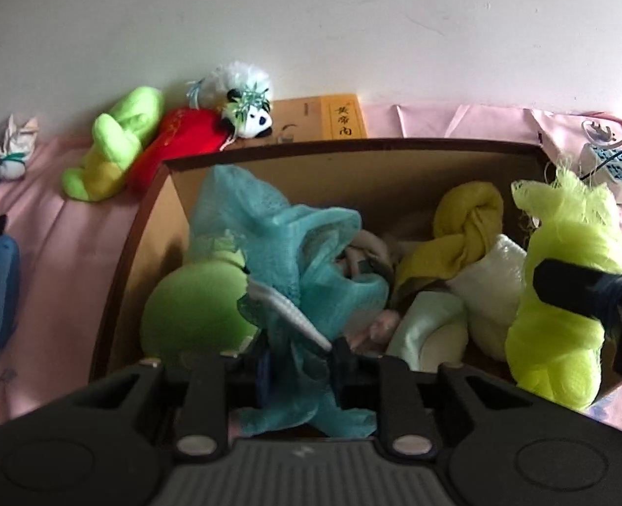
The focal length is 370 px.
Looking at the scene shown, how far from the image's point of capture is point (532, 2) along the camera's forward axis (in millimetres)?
366

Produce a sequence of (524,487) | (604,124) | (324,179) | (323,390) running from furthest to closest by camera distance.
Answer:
(604,124), (324,179), (323,390), (524,487)

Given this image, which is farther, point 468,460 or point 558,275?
point 558,275

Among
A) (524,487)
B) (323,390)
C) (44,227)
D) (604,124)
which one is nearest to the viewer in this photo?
(524,487)

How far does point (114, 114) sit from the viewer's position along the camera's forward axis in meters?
0.417

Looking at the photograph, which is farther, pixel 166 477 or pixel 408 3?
pixel 408 3

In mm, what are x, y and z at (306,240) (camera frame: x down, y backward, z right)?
(-5, -131, -2)

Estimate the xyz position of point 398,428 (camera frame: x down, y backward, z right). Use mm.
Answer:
(35, -66, 17)

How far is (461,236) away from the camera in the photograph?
26.9 centimetres

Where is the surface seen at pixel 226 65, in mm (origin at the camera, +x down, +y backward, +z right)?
(-244, -426, -110)

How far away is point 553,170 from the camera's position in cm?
24.6

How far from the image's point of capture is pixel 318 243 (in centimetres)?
13.3

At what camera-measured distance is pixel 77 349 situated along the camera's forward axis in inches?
11.53

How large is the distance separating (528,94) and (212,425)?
2.095ft

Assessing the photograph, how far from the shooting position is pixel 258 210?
0.388 feet

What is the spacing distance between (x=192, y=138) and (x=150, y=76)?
0.171 meters

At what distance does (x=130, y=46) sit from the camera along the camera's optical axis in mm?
419

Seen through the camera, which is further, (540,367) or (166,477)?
(540,367)

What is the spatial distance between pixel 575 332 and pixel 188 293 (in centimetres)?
19.1

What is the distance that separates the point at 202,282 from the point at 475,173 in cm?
23.2

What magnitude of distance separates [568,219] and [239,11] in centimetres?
45.6

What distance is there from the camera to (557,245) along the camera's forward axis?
0.128 metres

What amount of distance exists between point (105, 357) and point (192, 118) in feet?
1.112
